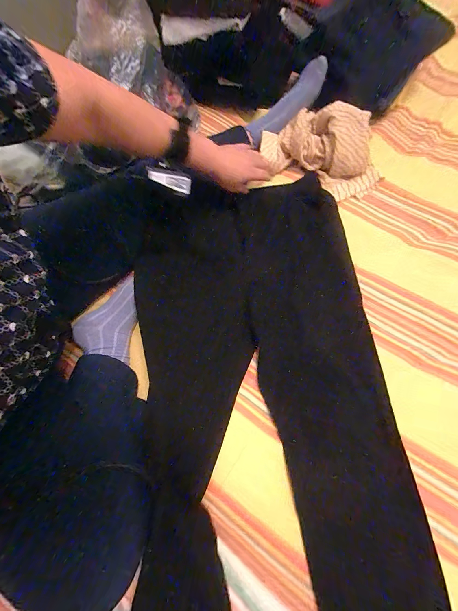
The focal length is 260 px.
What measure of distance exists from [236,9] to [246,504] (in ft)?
2.844

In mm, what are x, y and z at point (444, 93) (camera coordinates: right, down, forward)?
(550, -541, 659)

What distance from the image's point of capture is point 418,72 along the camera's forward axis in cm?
62.5

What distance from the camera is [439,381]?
16.68 inches

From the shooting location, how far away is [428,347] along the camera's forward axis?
1.448 ft

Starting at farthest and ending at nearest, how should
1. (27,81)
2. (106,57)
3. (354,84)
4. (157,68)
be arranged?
(354,84) → (157,68) → (106,57) → (27,81)

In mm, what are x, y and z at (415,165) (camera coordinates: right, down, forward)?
(405, -305, 561)

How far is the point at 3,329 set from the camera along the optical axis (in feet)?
0.760

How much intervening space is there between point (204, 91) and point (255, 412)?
2.497 feet

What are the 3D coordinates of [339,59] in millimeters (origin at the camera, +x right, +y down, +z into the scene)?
(261, -584, 612)

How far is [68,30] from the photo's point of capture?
40.0 centimetres

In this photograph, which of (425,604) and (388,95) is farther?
(388,95)

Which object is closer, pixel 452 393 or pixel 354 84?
pixel 452 393

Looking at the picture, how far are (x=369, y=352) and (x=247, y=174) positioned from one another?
39.1 centimetres

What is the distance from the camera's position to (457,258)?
0.496 meters

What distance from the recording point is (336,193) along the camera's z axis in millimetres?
565

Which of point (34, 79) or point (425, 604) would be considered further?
point (425, 604)

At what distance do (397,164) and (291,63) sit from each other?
35.5 centimetres

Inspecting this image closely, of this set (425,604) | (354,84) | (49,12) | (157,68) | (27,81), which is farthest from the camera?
(354,84)

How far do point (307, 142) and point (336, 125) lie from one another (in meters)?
0.059

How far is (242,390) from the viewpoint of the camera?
42.7 cm

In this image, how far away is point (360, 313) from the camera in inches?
17.99

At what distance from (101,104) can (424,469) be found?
2.190ft
